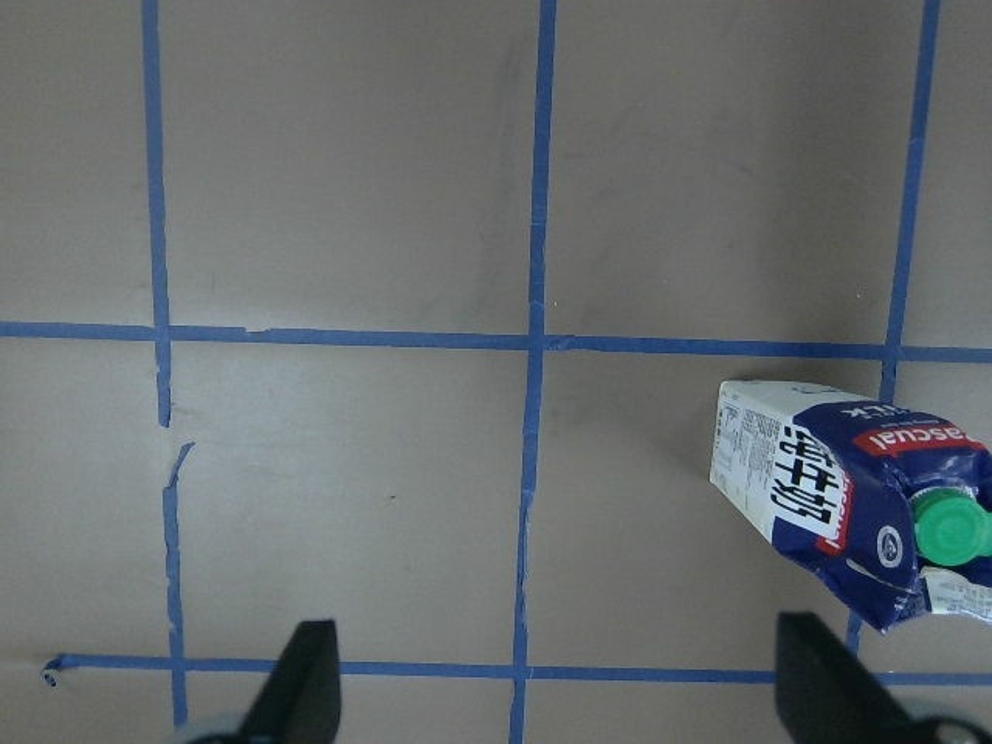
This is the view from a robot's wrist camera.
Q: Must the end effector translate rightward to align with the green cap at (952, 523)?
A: yes
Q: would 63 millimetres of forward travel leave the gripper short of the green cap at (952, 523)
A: yes
